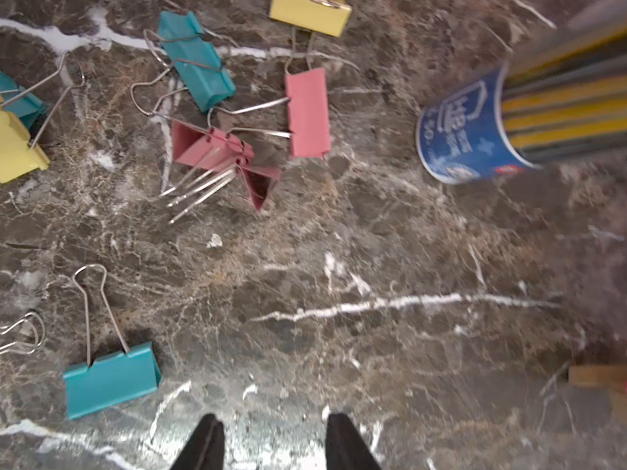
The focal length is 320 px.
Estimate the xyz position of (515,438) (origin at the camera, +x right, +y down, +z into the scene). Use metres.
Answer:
(0.176, 0.169, 0.303)

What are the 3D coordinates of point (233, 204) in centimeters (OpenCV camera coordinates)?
(-5.6, -1.9, 21.5)

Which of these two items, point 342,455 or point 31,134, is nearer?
point 342,455

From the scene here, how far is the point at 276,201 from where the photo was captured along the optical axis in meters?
0.226

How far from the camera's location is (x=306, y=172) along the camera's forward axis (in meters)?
0.233

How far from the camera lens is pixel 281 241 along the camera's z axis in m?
0.227

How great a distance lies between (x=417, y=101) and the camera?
26.4 centimetres

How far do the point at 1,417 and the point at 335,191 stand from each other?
0.251 m

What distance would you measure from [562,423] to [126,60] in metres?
0.451

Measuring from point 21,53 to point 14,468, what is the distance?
233 mm

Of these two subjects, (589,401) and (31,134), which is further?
(589,401)

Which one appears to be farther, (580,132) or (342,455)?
(580,132)

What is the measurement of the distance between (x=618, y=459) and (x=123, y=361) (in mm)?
461

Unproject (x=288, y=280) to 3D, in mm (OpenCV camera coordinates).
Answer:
(-19, 31, 229)

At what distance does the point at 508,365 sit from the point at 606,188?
179 millimetres

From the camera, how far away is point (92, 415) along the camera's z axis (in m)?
0.186

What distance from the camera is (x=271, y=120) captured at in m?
0.224

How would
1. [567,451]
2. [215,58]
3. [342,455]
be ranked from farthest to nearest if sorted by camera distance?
1. [567,451]
2. [215,58]
3. [342,455]

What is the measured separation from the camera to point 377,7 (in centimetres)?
25.1

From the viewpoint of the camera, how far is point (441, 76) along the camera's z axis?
0.270m

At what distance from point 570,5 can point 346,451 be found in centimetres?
39.2

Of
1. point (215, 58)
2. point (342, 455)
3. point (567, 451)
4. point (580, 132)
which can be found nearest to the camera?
point (342, 455)

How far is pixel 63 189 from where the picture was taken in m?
0.180
